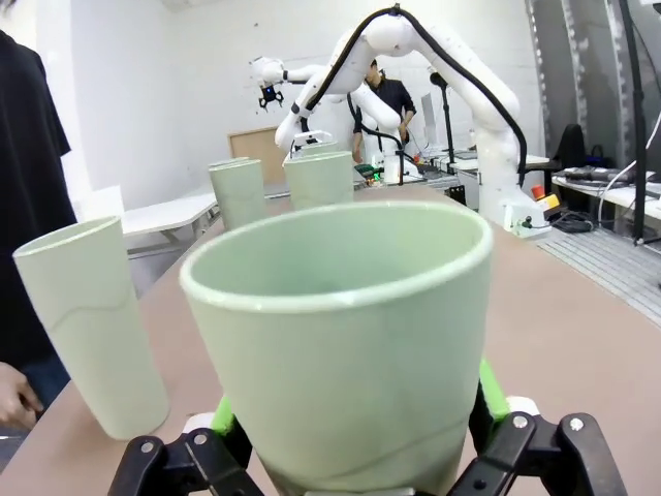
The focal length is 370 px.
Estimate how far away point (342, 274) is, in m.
0.132
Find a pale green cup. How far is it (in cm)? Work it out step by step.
Position in the image: (238, 180)
Edge pixels: (217, 198), (262, 187)
Apparent size = √((262 − 217)² + (198 − 187)²) = 46 px
Real size ≈ 7.4 cm
Depth = focal length × real size / apparent size = 370 × 7.4 / 46 = 59.5 cm
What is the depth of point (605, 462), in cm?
6.2
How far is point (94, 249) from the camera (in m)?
0.199
